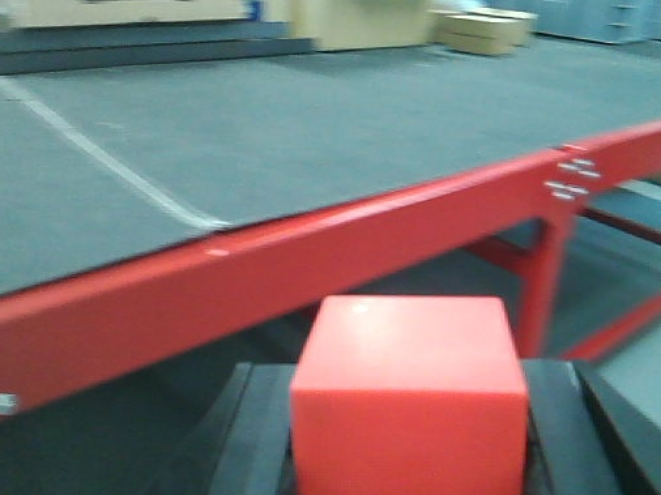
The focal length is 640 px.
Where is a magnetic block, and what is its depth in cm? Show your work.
Location: (409, 429)
Opposite edges: (291, 429), (527, 429)
Span in the image = 527 - 291 = 236 px
Real span ≈ 3.4 cm
Depth = focal length · real span / span in the image = 640 · 3.4 / 236 = 9.2 cm
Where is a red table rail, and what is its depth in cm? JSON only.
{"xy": [311, 252], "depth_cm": 74.0}
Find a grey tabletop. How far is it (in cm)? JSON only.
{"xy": [311, 120], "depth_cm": 112.4}
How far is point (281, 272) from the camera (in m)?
0.719
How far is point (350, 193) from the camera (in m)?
0.824
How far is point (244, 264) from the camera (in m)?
0.681
